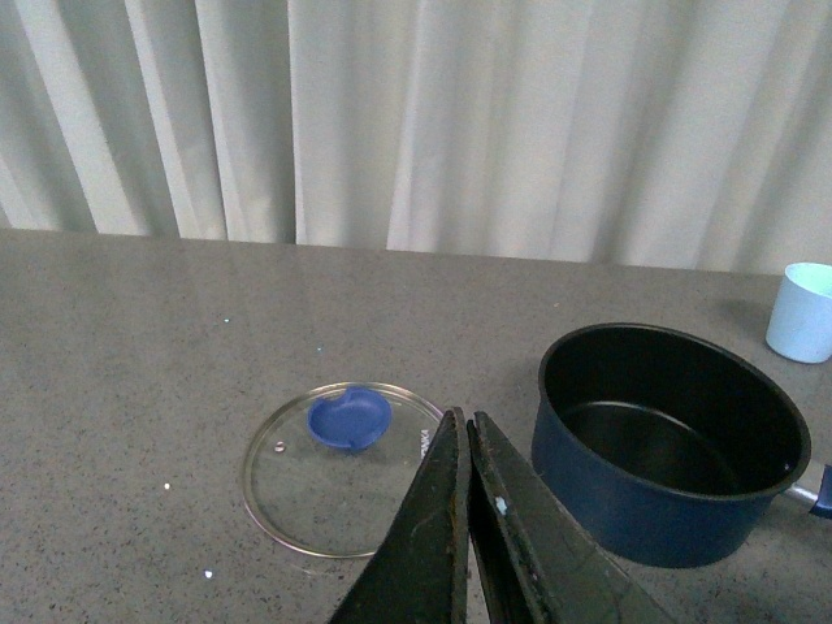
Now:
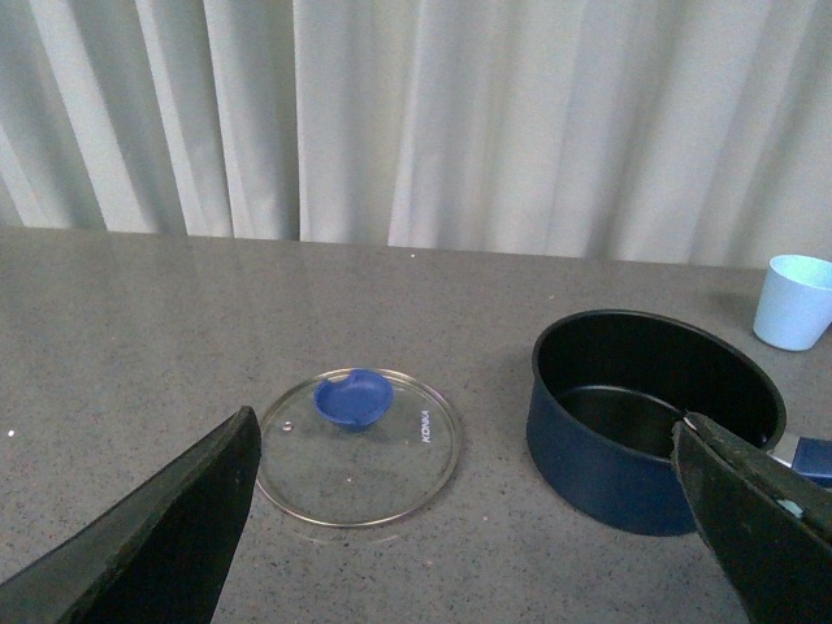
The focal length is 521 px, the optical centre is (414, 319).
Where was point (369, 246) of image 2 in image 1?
[368, 250]
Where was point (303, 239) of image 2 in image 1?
[299, 242]
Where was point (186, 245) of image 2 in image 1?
[178, 248]
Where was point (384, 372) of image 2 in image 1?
[381, 386]
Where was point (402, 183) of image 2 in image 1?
[401, 186]
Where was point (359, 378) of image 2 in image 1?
[355, 396]
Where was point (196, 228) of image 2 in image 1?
[189, 230]
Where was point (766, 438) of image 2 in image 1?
[789, 467]
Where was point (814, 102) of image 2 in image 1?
[830, 102]
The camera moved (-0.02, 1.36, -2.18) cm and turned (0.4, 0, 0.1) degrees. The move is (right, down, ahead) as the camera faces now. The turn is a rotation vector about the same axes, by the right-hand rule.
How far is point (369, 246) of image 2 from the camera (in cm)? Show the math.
In image 1: (368, 250)
Lens distortion: small
Without the rotation = (368, 250) rotated by (-0.4, 0, -0.1) degrees = (368, 254)
Disparity in y = 254 - 246 = 8 px, too small to triangulate
Depth ≈ 75.1 cm
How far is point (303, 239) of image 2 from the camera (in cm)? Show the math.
In image 1: (299, 242)
Lens distortion: small
Without the rotation = (299, 242) rotated by (-0.4, 0, -0.1) degrees = (299, 246)
Disparity in y = 246 - 239 = 7 px, too small to triangulate
Depth ≈ 74.9 cm
